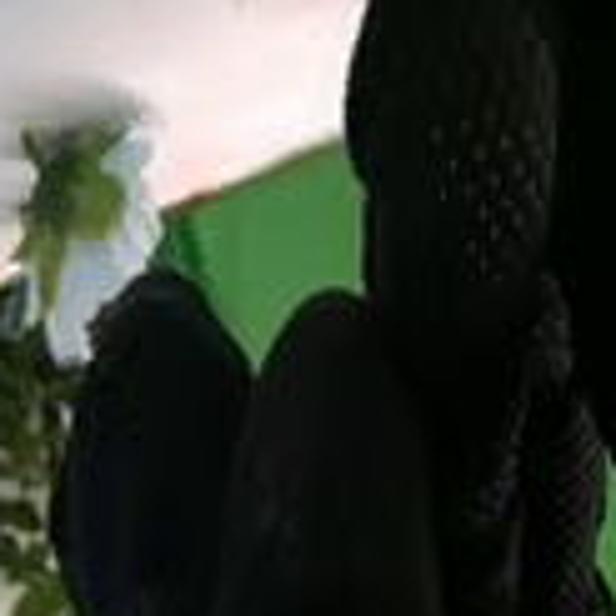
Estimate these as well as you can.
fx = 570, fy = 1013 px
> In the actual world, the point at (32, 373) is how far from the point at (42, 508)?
0.36 m
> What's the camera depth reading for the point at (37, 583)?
2.71 m
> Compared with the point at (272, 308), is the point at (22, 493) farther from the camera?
yes
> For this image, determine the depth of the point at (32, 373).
2.61 m
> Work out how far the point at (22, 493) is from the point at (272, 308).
1.90 m
